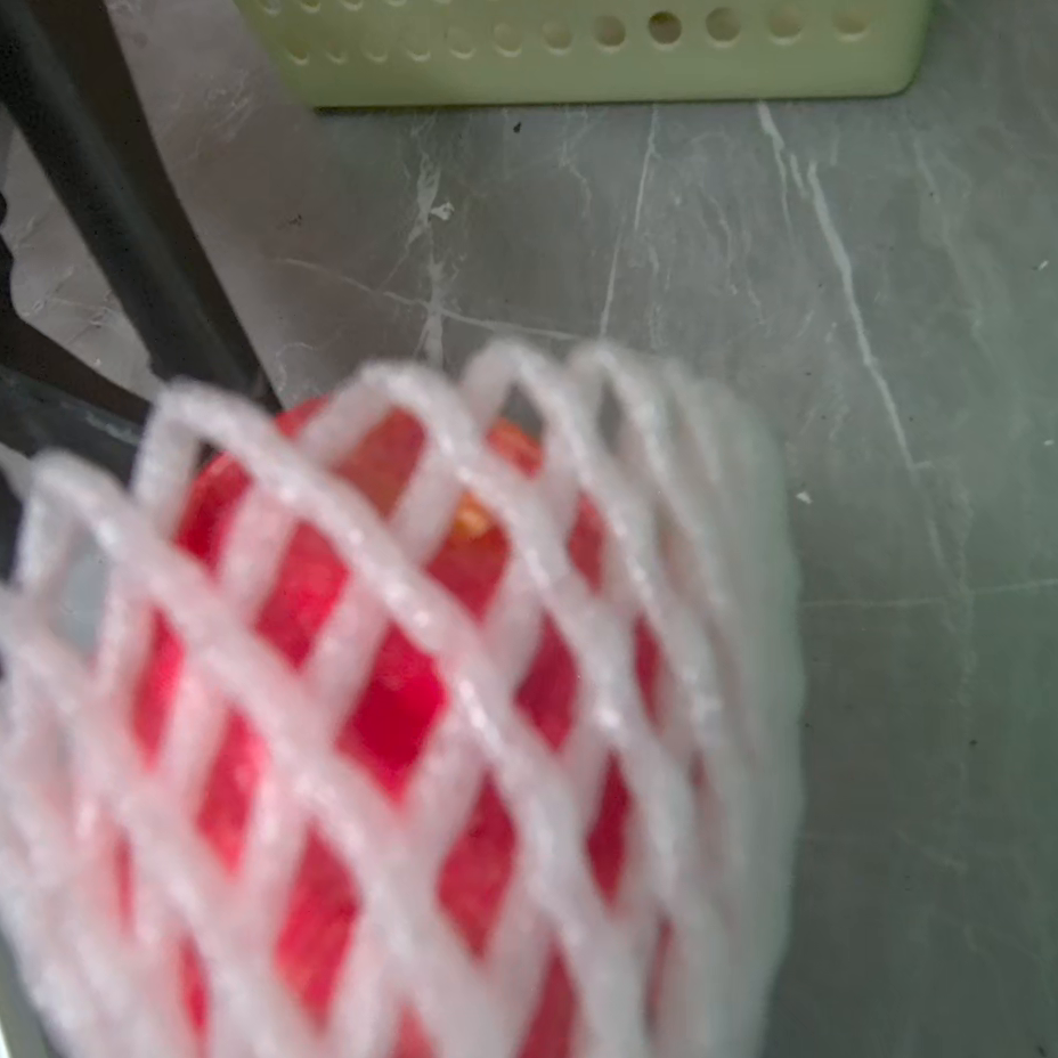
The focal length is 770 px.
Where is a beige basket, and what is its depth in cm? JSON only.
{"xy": [381, 21], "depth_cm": 21.2}
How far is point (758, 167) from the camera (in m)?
0.197
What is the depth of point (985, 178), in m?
0.177
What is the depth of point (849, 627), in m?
0.155
